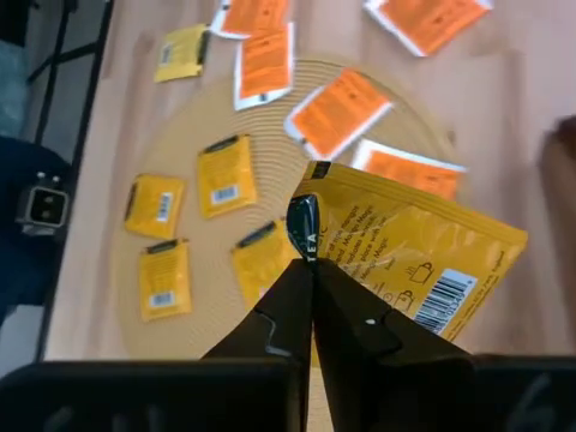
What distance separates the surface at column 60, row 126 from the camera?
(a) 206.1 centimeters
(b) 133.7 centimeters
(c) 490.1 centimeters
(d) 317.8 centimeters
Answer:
(a)
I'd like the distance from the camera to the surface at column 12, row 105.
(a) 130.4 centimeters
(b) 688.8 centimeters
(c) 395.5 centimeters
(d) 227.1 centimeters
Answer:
(d)
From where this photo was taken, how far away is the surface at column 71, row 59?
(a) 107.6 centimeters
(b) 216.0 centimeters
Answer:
(b)
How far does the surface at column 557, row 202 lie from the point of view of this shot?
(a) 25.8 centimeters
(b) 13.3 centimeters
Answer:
(a)
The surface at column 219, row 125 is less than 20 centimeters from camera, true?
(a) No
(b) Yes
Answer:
(a)
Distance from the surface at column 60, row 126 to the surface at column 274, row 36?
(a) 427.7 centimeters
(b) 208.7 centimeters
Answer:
(b)
